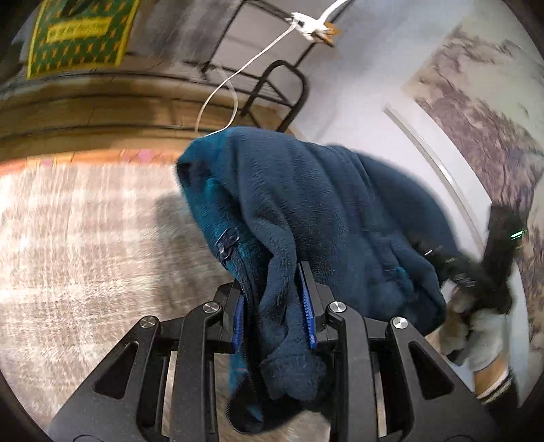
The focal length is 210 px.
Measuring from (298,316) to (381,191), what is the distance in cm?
15.1

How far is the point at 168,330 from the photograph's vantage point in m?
0.067

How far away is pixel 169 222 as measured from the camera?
0.167 meters

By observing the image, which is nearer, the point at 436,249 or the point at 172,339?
the point at 172,339

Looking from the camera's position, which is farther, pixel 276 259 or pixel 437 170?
pixel 437 170

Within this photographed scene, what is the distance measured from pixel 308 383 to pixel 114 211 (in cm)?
18.1

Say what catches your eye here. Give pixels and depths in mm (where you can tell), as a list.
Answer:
- pale woven rug (85,245)
- thick dark-blue fleece zip jacket (306,211): 126 mm

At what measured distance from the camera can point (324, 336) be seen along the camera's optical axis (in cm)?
7.0

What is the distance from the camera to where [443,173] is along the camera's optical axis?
2.069 ft

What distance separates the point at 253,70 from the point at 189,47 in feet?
2.596

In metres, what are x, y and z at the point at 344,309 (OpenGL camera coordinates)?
(0.030, -0.039, -0.078)

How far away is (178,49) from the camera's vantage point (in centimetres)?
32.4

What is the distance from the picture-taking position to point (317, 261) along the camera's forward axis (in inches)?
4.98

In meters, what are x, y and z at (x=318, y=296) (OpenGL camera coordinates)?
(0.021, -0.037, -0.091)

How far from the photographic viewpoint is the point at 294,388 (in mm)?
64

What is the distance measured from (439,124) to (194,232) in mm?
961

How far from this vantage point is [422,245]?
0.590ft

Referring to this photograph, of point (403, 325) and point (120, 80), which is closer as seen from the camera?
point (403, 325)
